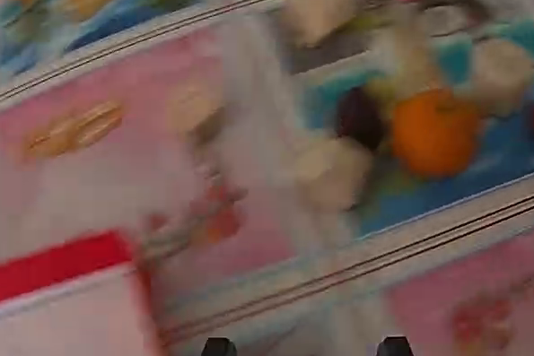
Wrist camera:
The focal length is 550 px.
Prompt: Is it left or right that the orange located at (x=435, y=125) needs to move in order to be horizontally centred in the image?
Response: Left

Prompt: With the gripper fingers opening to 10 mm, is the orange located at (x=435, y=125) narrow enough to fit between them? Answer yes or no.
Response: No

